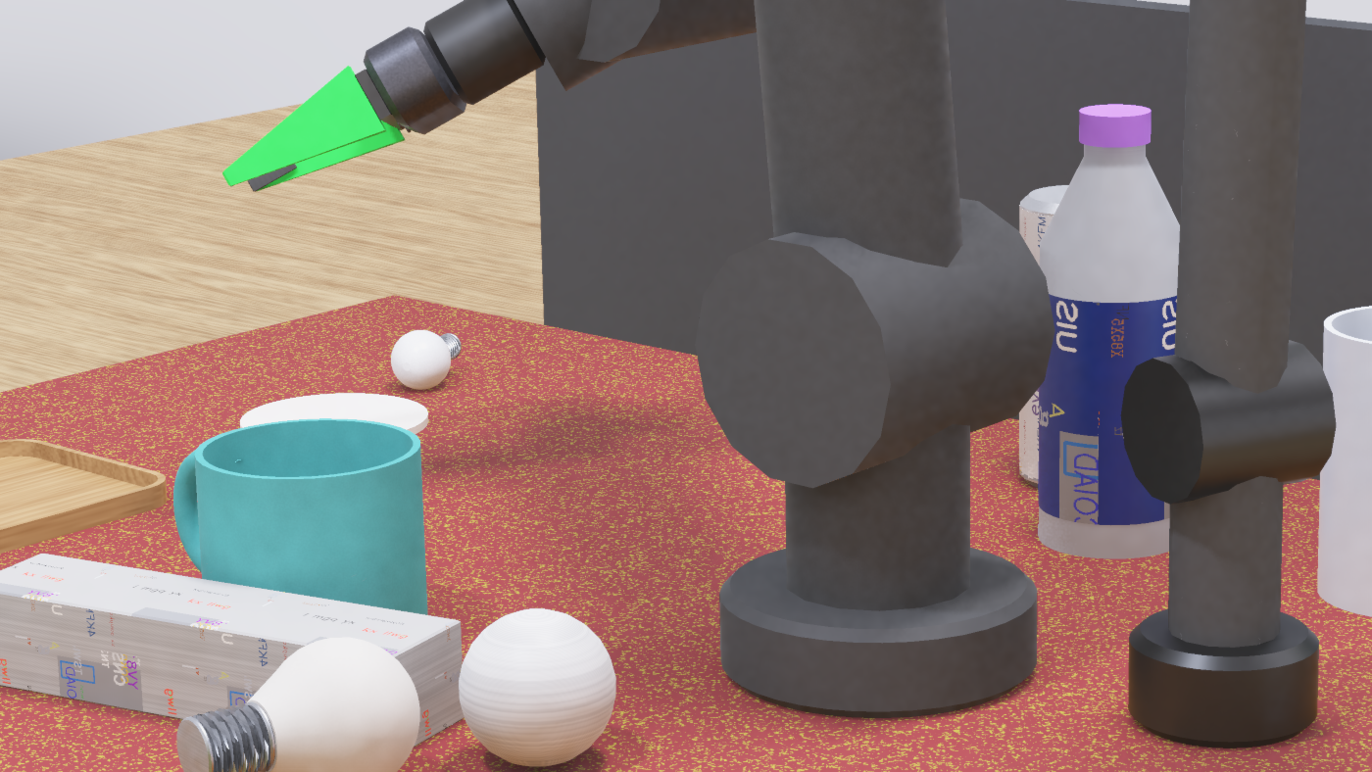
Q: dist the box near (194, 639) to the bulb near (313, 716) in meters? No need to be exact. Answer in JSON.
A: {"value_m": 0.1}
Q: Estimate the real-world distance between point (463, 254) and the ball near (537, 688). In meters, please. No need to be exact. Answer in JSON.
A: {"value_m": 4.5}
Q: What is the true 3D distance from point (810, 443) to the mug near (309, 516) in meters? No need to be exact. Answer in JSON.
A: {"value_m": 0.2}
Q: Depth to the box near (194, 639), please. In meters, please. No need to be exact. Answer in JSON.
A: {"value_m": 1.3}
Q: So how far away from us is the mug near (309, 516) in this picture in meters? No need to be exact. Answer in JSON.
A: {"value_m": 1.3}
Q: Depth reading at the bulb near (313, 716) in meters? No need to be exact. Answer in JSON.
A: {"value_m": 1.2}
